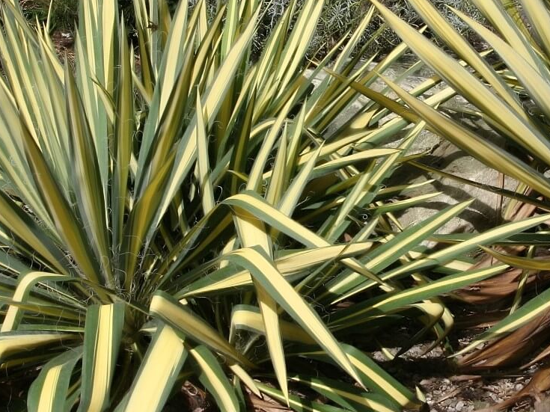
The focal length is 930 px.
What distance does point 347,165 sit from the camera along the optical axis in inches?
97.5

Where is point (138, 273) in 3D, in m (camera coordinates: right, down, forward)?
(-0.29, 0.14, 2.02)

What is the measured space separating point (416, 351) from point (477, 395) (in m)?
0.21

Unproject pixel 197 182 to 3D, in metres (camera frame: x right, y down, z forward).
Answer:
(-0.18, -0.06, 2.23)

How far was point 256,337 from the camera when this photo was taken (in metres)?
2.01

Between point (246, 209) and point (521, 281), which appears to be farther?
point (521, 281)

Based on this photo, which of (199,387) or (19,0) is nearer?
(199,387)

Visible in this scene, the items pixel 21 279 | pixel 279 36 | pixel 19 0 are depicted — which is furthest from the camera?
pixel 19 0

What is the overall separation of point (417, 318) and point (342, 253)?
67 cm

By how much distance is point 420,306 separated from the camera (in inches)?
84.3

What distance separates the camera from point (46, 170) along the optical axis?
174cm

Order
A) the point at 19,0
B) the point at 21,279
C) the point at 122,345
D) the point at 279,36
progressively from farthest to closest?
the point at 19,0, the point at 279,36, the point at 122,345, the point at 21,279

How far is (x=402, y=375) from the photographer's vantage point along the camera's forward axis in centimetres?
226

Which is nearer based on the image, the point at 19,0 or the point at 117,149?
the point at 117,149

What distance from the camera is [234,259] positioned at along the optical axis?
1700 millimetres

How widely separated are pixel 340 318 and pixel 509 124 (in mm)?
604

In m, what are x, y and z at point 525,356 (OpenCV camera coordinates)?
(0.61, 0.37, 2.27)

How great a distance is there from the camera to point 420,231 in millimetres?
2052

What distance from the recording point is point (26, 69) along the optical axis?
2.20 meters

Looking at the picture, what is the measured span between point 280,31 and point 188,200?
58cm

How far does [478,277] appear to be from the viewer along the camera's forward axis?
2066mm

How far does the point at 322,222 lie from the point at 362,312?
1.40 ft

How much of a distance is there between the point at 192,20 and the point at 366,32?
151 centimetres
